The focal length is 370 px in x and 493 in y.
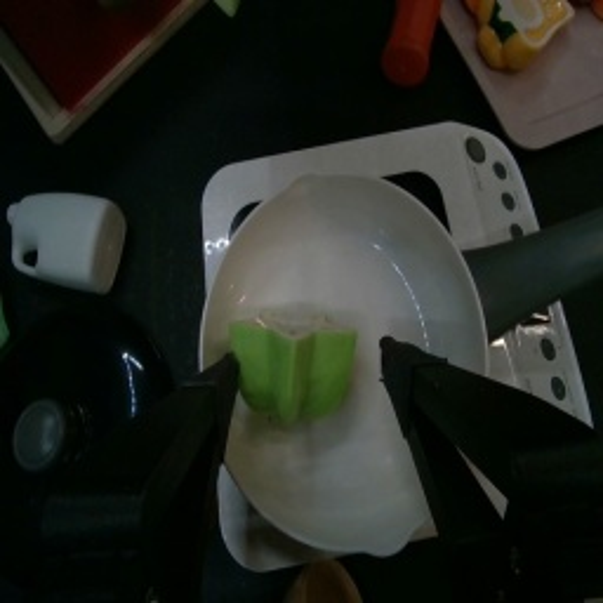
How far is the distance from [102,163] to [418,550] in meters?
0.244

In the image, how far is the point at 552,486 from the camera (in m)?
0.072

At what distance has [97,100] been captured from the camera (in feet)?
0.767

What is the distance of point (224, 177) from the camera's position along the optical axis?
0.630 feet

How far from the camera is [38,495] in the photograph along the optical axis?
0.183 m

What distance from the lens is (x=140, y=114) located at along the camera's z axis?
0.771 ft

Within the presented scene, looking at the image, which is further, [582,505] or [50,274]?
[50,274]

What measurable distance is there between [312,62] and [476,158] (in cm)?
11.4

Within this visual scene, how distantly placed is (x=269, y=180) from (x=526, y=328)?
0.463 ft

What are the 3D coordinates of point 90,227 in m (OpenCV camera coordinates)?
(-0.112, -0.031, 0.193)

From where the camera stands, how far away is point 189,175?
8.85 inches

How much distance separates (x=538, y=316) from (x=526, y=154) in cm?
8.3

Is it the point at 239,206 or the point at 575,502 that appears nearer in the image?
the point at 575,502

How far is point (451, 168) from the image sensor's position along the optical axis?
19.2cm

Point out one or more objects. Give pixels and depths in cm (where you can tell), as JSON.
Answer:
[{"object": "white bowl", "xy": [389, 260]}, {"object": "white scale", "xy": [484, 189], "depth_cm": 19.2}]

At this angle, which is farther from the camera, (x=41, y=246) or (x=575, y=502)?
(x=41, y=246)

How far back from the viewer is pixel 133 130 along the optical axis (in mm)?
233

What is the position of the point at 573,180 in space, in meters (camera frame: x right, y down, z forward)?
(0.160, -0.055, 0.216)
